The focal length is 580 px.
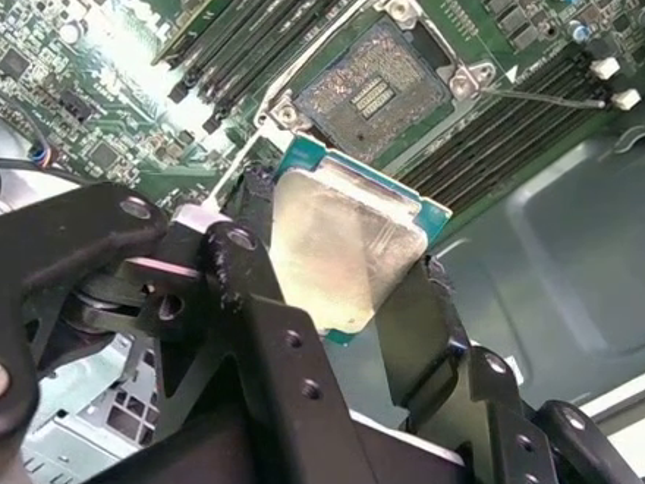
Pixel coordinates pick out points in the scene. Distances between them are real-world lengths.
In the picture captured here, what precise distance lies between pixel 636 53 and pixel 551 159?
0.195ft

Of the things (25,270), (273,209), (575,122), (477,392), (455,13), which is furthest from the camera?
(575,122)

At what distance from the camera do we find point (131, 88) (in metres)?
0.285

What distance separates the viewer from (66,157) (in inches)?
11.89

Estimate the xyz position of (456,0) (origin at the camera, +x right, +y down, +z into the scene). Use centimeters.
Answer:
(5.9, -10.7, 26.7)

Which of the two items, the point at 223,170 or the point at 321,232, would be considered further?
the point at 223,170

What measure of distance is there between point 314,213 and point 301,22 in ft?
0.511

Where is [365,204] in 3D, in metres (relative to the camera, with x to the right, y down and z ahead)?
(0.011, -0.009, 0.145)

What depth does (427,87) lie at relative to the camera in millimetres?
285

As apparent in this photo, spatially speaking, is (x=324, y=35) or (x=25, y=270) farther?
(x=324, y=35)

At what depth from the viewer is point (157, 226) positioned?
0.105 meters

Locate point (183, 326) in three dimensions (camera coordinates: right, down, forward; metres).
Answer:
(-0.027, 0.016, 0.110)

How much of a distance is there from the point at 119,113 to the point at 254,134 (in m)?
0.068

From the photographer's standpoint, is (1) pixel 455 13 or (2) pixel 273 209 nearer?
(2) pixel 273 209

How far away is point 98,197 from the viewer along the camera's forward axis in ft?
0.332

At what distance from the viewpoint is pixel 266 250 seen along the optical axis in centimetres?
11.3

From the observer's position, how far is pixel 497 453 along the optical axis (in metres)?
0.088

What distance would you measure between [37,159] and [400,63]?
7.16 inches

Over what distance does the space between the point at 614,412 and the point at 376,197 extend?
118 mm

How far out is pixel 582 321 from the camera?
0.759 feet

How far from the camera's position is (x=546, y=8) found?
27.0cm

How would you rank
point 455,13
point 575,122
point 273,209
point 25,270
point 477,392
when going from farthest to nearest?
point 575,122 → point 455,13 → point 273,209 → point 477,392 → point 25,270

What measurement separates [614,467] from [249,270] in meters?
0.074
